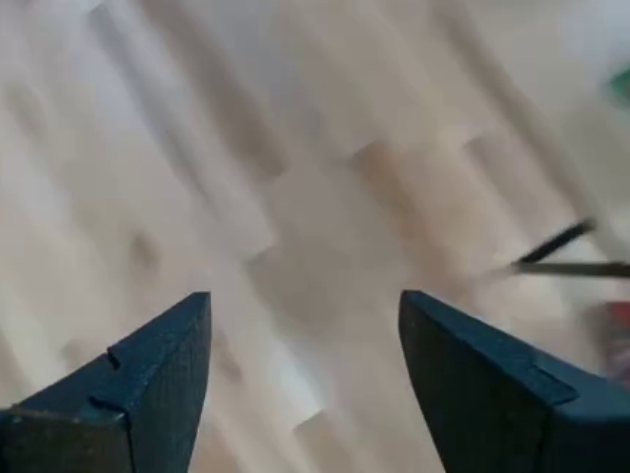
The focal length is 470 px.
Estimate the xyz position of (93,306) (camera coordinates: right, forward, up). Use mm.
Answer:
(-200, 408, -63)

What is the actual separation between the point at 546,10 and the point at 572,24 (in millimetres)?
16

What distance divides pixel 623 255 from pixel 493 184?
0.515 ft

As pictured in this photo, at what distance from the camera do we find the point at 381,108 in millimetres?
425

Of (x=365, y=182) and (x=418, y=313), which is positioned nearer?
(x=418, y=313)

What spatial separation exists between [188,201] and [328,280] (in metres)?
0.143

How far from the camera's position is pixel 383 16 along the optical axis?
0.429 meters

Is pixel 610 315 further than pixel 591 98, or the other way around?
pixel 610 315

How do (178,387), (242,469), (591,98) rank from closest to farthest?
(178,387) < (591,98) < (242,469)

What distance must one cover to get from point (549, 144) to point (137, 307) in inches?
13.34

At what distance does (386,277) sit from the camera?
418 mm

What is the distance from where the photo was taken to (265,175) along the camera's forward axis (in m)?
0.419

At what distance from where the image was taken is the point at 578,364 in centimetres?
42.0

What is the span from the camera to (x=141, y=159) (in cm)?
41.6

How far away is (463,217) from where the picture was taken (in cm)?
42.3

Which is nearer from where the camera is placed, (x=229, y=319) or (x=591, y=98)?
(x=591, y=98)

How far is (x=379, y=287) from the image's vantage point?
1.370 feet

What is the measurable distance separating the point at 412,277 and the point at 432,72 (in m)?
0.182

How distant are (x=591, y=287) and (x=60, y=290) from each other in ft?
1.521

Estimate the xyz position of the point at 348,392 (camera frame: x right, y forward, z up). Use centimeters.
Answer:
(2.7, 41.2, -13.4)

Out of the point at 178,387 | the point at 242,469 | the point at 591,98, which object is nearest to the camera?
the point at 178,387

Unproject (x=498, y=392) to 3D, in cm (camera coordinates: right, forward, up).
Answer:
(2.6, 7.1, -2.2)

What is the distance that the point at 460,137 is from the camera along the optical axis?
1.397 ft
